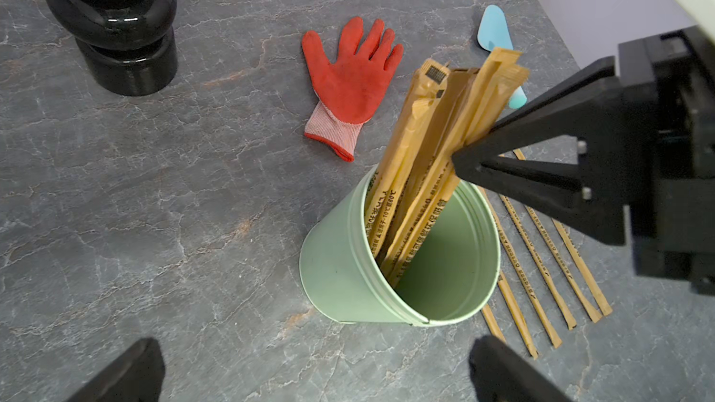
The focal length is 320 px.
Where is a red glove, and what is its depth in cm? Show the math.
Position in the image: (348, 79)
Endpoints: (306, 62), (382, 99)
Apparent span = √((382 − 306)² + (99 − 62)²) = 85 px
Actual span ≈ 11.1 cm
Distance = focal length × actual span ÷ apparent span = 320 × 11.1 ÷ 85 = 41.8 cm
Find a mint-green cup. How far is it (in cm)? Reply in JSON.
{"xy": [343, 269], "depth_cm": 22.0}
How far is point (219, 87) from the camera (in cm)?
38.6
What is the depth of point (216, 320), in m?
0.29
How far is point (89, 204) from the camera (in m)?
0.30
